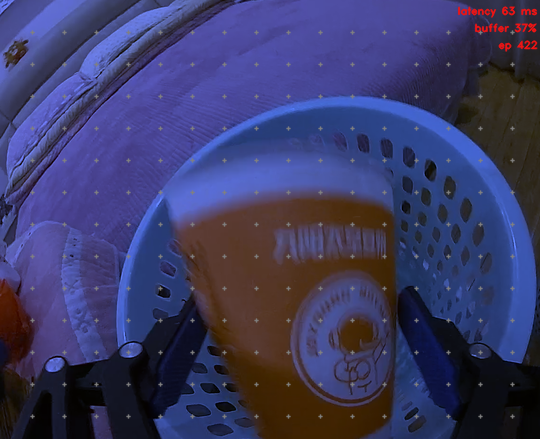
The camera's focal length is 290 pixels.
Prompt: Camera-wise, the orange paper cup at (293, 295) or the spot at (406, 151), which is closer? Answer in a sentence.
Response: It looks like the orange paper cup at (293, 295) is nearer.

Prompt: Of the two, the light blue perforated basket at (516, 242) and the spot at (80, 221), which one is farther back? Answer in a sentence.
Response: The spot at (80, 221) is further away.

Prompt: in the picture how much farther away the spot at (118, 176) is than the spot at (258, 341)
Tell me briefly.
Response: 582 mm.

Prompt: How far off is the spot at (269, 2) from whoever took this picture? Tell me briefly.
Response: Roughly 1093 mm from the viewpoint.

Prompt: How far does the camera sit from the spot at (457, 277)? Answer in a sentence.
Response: I'd say 176 mm.

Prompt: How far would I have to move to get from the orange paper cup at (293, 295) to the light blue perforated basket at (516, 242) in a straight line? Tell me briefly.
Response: Just about 110 mm.

